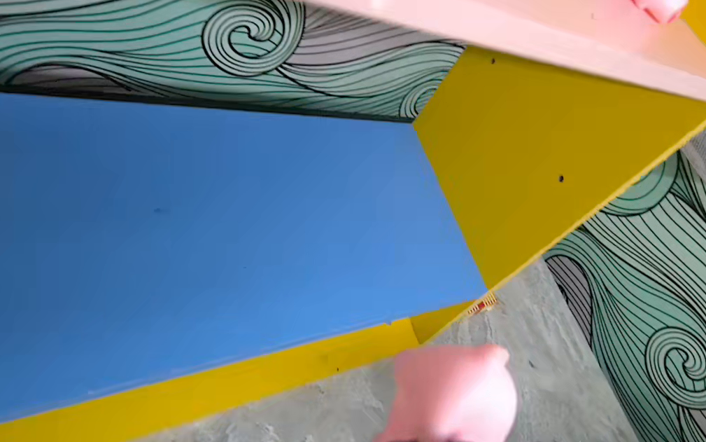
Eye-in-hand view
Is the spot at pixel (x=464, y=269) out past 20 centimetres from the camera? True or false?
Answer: true
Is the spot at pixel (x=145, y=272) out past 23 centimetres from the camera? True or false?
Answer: true
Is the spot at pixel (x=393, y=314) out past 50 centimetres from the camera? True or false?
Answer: false
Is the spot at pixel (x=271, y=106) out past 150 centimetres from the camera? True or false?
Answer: false
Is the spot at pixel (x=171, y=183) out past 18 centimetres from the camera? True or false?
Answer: true
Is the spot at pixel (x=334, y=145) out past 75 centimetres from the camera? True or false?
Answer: false
